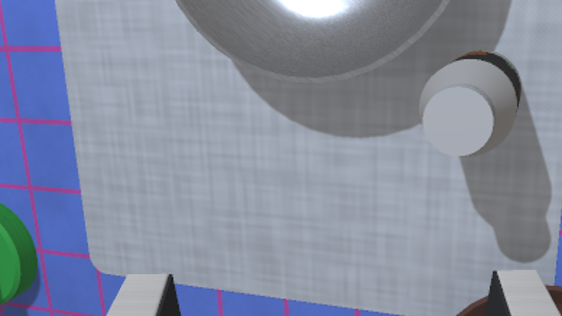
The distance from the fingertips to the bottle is 16 cm.
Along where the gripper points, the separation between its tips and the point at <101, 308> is 27 cm.
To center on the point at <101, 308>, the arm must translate left.
